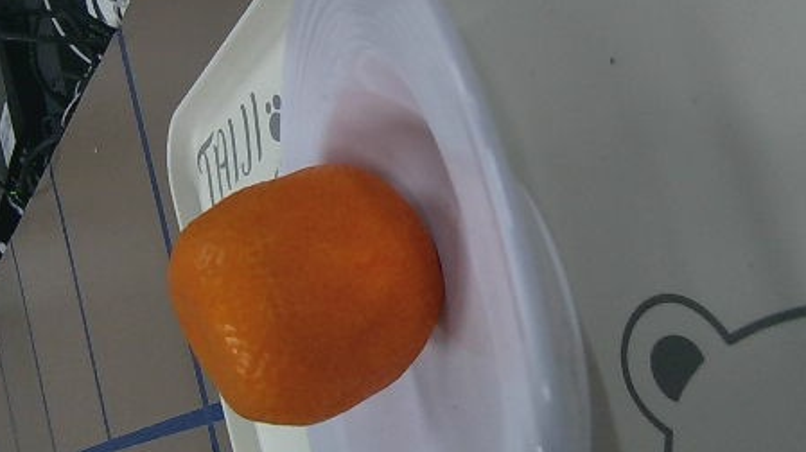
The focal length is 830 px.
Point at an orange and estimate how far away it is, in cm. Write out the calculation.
Pixel: (306, 282)
Endpoints: (193, 350), (428, 233)
Size in the image = √((428 − 193)² + (350 − 233)²) = 263 px
Actual size ≈ 6.8 cm
Distance from the camera = focal length × actual size / size in the image = 830 × 6.8 / 263 = 21.5 cm
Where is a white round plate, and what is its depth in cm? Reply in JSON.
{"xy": [381, 88], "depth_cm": 22.2}
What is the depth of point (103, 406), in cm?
65.5
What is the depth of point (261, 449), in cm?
40.1
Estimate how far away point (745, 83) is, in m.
0.174
